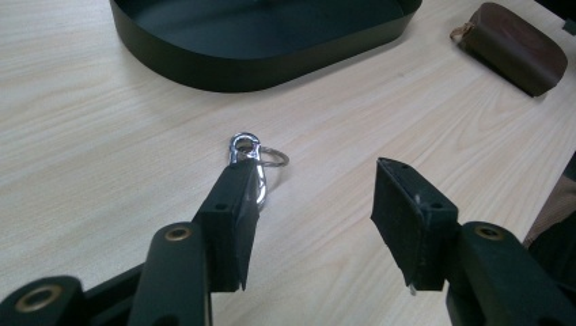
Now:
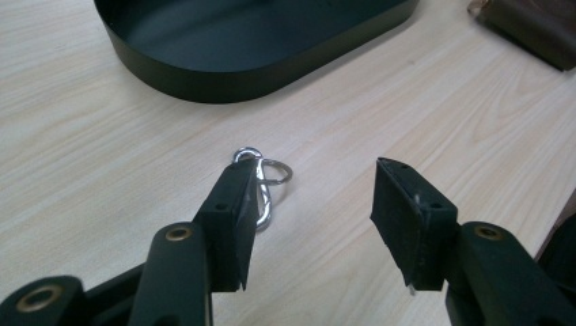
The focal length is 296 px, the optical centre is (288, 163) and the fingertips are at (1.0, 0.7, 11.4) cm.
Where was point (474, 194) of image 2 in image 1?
[459, 196]
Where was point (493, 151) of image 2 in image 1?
[475, 159]
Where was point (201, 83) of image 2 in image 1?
[204, 68]
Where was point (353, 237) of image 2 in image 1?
[345, 226]
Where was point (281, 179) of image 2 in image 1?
[277, 164]
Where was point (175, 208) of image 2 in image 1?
[170, 185]
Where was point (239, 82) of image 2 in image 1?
[240, 71]
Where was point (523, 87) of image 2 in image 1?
[500, 107]
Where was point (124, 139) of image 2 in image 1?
[120, 115]
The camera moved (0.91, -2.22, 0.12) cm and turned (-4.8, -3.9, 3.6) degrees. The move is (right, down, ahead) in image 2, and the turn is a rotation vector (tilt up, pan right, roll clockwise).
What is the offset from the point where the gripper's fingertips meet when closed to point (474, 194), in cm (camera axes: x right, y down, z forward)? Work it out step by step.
Same point in image 1: (459, 196)
Lens distortion: small
Without the rotation = (459, 196) rotated by (4.8, 3.9, -3.6) degrees = (487, 160)
Shift in y = 160 − 194 = -34 px
Pixels from centre = 160 − 163 = -3 px
Depth = (focal length × move down − pixels from centre × move ahead) ÷ shift = (296 × (-2.22) − (-3) × 0.12) ÷ (-34) = (-657.12 − (-0.36)) ÷ (-34) = -656.76 ÷ (-34) = 19.3 cm
Right of the camera ≈ 12.3 cm
Down from the camera ≈ 2.1 cm
Offset = (right, down, depth) − fingertips = (12.3, 2.1, 19.3) − (1.0, 0.7, 11.4) = (11.3, 1.4, 7.9) cm
Between the fingers? no
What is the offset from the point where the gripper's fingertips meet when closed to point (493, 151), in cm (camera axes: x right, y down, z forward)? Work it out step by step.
Same point in image 1: (475, 159)
Lens distortion: small
Without the rotation = (475, 159) rotated by (4.8, 3.9, -3.6) degrees = (504, 120)
Shift in y = 120 − 151 = -31 px
Pixels from centre = 120 − 163 = -43 px
Depth = (focal length × move down − pixels from centre × move ahead) ÷ shift = (296 × (-2.22) − (-43) × 0.12) ÷ (-31) = (-657.12 − (-5.16)) ÷ (-31) = -651.96 ÷ (-31) = 21.0 cm
Right of the camera ≈ 14.7 cm
Down from the camera ≈ -0.8 cm
Offset = (right, down, depth) − fingertips = (14.7, -0.8, 21.0) − (1.0, 0.7, 11.4) = (13.7, -1.5, 9.6) cm
Between the fingers? no
